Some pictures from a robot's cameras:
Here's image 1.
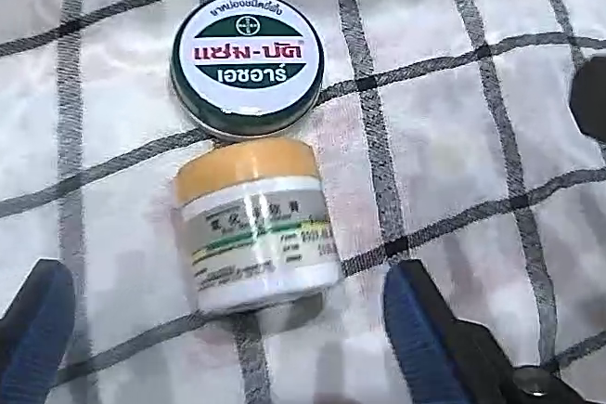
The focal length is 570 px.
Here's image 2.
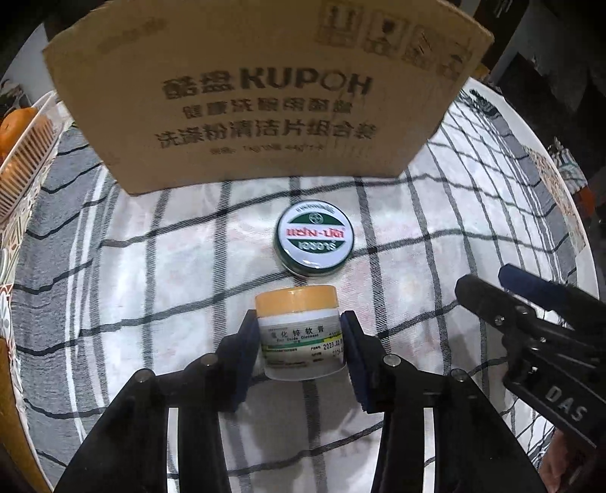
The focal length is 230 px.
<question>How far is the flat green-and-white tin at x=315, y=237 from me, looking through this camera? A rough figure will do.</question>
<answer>13cm</answer>
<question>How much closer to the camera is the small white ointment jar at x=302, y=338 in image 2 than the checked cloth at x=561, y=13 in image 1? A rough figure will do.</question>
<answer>12cm</answer>
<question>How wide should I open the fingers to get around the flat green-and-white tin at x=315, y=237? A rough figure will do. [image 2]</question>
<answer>5cm</answer>
